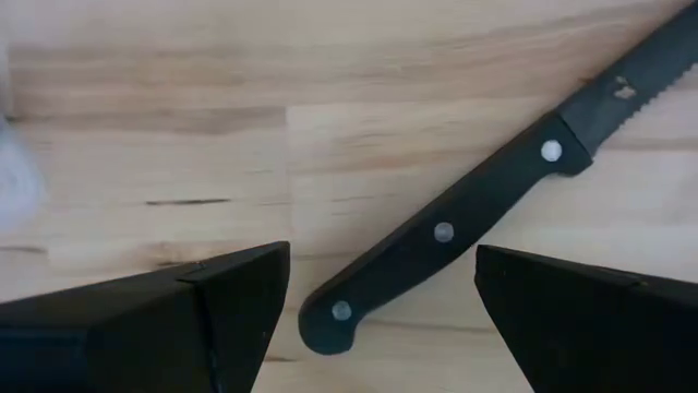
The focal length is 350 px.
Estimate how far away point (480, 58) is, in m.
0.113
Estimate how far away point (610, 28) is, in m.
0.111
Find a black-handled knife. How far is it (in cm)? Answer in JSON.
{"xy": [553, 147], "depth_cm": 10.6}
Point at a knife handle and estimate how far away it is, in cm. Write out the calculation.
Position in the image: (430, 240)
Edge pixels: (303, 340), (574, 134)
Size in pixels = √((574 - 303)² + (340 - 134)²) = 340 px
Physical size ≈ 10.5 cm
Distance from the camera = focal length · physical size / size in pixels = 350 · 10.5 / 340 = 10.8 cm
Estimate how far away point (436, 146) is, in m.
0.116
